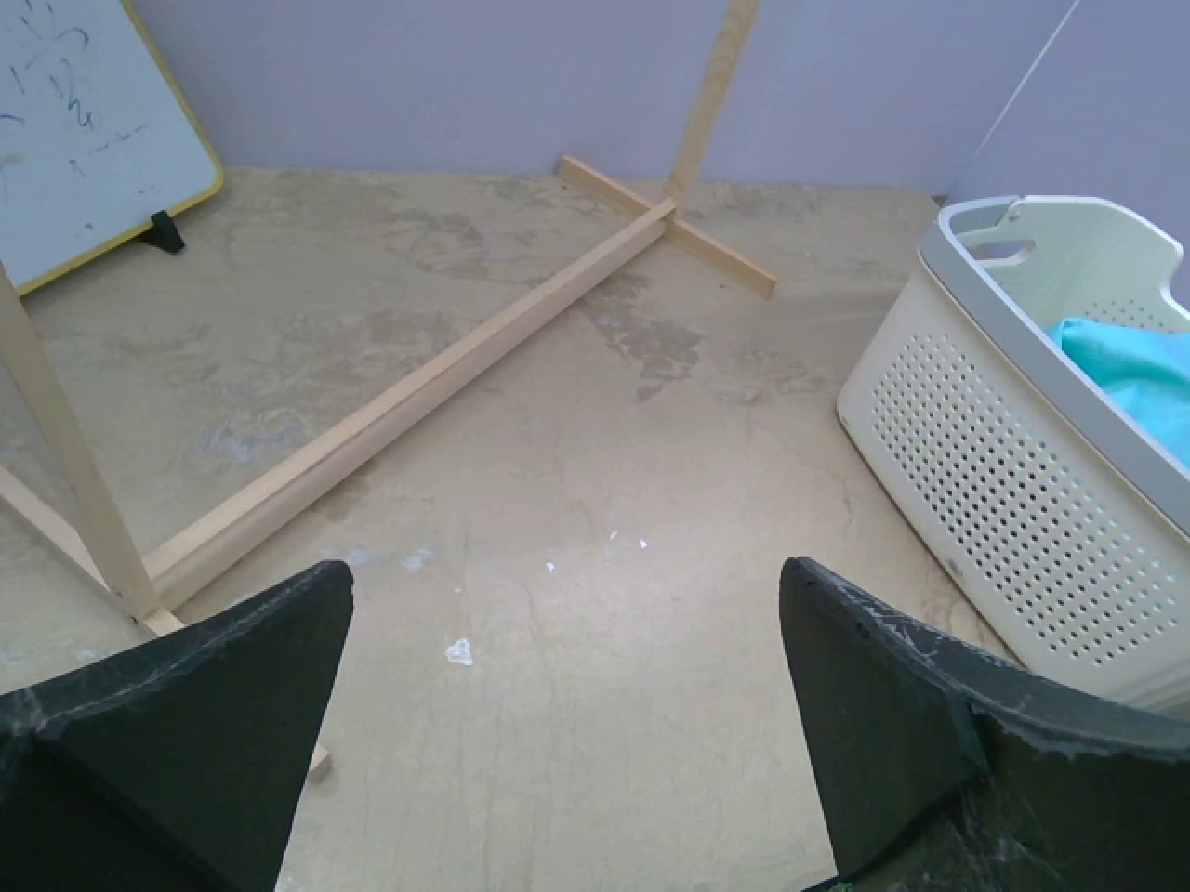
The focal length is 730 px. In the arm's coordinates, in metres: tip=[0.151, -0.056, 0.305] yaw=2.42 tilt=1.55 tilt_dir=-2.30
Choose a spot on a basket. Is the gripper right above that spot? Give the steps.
Basket: pixel (1047, 502)
Going straight down, the gripper lands at: (450, 869)
Offset right in the image ≈ 0.349 m
Offset up in the image ≈ 0.200 m
Image right, in the arm's axes = (cos(yaw), sin(yaw)) = (cos(2.42), sin(2.42)) = (-0.751, 0.661)
Image up, in the arm's axes = (-sin(yaw), cos(yaw)) = (-0.661, -0.751)
Move = offset right × image right + offset up × image up = 0.349 × (-0.751, 0.661) + 0.200 × (-0.661, -0.751) = (-0.394, 0.080) m
Target = tip + move = (0.151, -0.056) + (-0.394, 0.080) = (-0.243, 0.024) m
Distance to move = √((-0.394)² + 0.080²) = 0.402 m
Lined up (within 0.02 m)? 0.402 ≥ 0.02, so no
